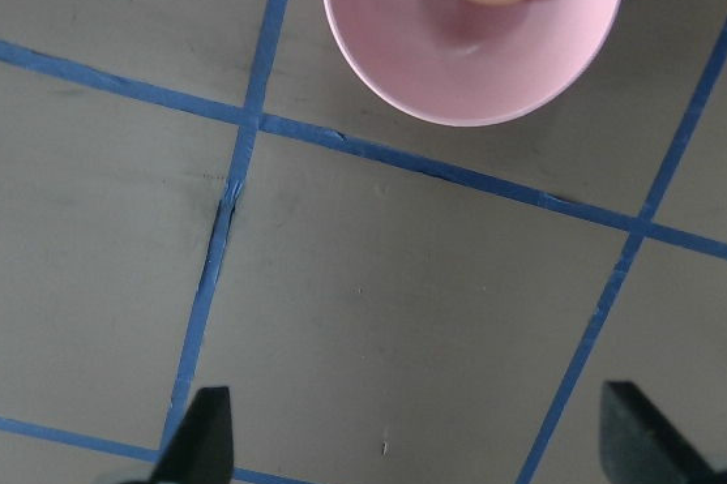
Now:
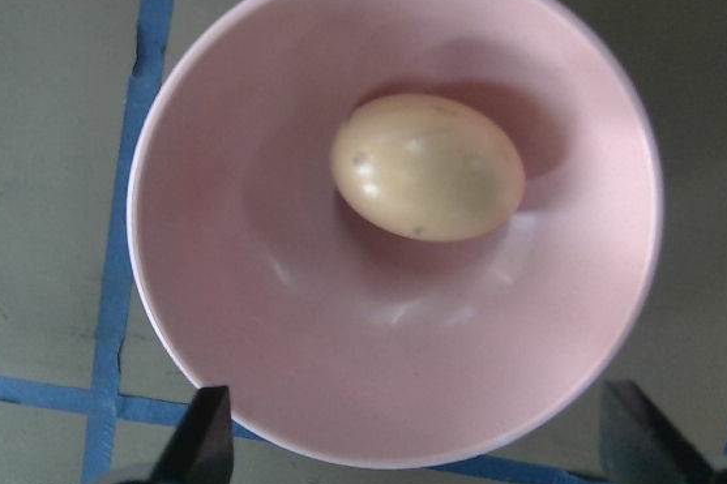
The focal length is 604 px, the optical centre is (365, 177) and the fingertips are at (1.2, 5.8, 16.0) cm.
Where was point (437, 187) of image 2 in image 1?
out of view
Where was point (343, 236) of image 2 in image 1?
[422, 11]
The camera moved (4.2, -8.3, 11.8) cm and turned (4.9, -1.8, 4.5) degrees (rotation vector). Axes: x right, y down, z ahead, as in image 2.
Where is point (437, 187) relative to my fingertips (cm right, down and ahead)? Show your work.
Same point in image 1: out of view, so can't triangulate
Estimated depth ≈ 16.6 cm
Right of the camera = (x − centre x) × depth ÷ focal length = (437 − 365) × 16.6 ÷ 604 = 2.0 cm
Down from the camera = (y − centre y) × depth ÷ focal length = (187 − 177) × 16.6 ÷ 604 = 0.3 cm
From the fingertips = (right, down, depth) − fingertips = (2.0, 0.3, 16.6) − (1.2, 5.8, 16.0) = (0.8, -5.5, 0.6) cm
Between the fingers? no
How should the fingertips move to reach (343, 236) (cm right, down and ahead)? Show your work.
Same point in image 1: (422, 11)
Lens distortion: small
With the camera's turn undone = (422, 11) rotated by (-4.9, 1.8, -4.5) degrees = (429, 60)
Parallax in y = 60 − 236 = -176 px
Pixels from centre = 60 − 177 = -117 px
Depth = (focal length × move down − pixels from centre × move ahead) ÷ parallax = (604 × (-8.3) − (-117) × 11.8) ÷ (-176) = (-5013.2 − (-1380.6)) ÷ (-176) = -3632.6 ÷ (-176) = 20.6 cm
Right of the camera = (x − centre x) × depth ÷ focal length = (343 − 365) × 20.6 ÷ 604 = -0.8 cm
Down from the camera = (y − centre y) × depth ÷ focal length = (236 − 177) × 20.6 ÷ 604 = 2.0 cm
From the fingertips = (right, down, depth) − fingertips = (-0.8, 2.0, 20.6) − (1.2, 5.8, 16.0) = (-2.0, -3.8, 4.6) cm
Between the fingers? no
